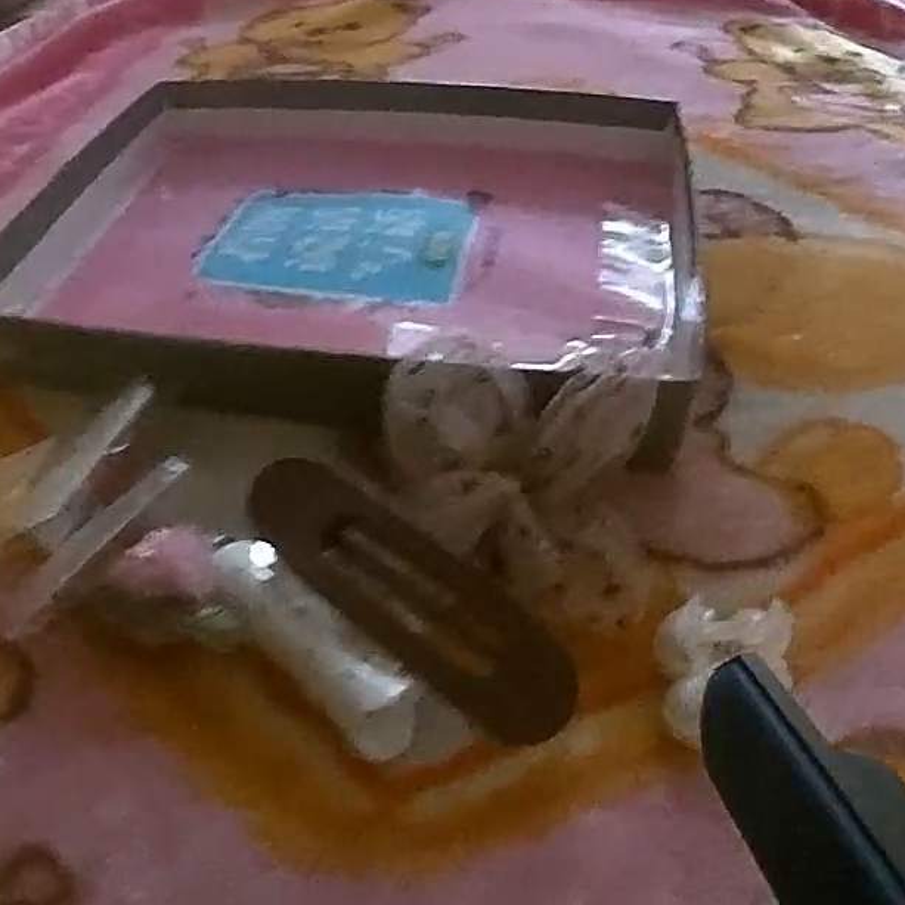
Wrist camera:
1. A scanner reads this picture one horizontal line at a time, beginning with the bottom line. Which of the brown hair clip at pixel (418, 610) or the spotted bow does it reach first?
the brown hair clip
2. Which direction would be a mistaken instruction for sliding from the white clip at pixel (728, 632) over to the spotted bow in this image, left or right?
right
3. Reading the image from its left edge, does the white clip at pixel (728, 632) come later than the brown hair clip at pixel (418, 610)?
yes
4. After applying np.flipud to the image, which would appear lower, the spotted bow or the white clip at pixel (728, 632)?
the spotted bow
